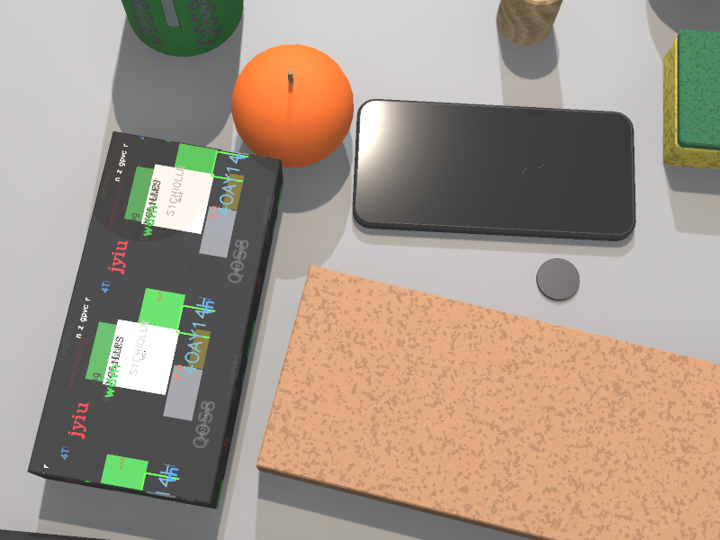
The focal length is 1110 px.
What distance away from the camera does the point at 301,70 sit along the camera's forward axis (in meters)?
0.549

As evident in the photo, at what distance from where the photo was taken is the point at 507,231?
58.3 centimetres

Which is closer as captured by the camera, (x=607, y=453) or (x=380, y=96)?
(x=607, y=453)

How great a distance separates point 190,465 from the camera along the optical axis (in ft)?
1.694

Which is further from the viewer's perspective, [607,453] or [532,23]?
[532,23]

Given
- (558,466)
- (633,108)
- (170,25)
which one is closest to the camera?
(558,466)

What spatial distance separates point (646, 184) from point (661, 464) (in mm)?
156

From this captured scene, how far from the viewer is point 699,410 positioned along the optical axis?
1.773 feet

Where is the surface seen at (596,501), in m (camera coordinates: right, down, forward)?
(0.112, 0.110, 0.527)

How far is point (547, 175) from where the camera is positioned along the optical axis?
591mm

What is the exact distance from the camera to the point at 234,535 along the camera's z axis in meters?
0.543

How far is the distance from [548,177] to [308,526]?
0.221m

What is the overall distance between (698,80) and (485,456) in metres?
0.228

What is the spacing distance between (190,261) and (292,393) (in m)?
0.082

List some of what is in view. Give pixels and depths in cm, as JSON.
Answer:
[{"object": "coin", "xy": [558, 279], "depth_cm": 58.1}, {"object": "box", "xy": [160, 321], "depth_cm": 53.5}, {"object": "phone", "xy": [494, 170], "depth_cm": 59.0}]

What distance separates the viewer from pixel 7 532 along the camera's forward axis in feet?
1.733

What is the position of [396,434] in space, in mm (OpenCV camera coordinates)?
(18, 79, 533)

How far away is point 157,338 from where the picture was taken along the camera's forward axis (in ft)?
1.747
